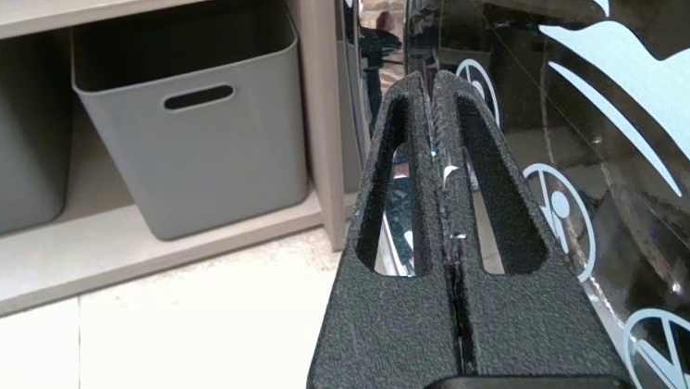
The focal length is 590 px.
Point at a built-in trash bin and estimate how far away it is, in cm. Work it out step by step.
Pixel: (187, 76)
Edge pixels: (102, 137), (300, 99)
Apparent size = sqrt((300 - 102)^2 + (137 - 99)^2) = 202 px
True size ≈ 24.1 cm
Distance from the camera = focal length * true size / apparent size = 590 * 24.1 / 202 = 70.4 cm
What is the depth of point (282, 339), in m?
0.811
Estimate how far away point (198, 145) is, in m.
0.759
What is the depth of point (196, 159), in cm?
77.5
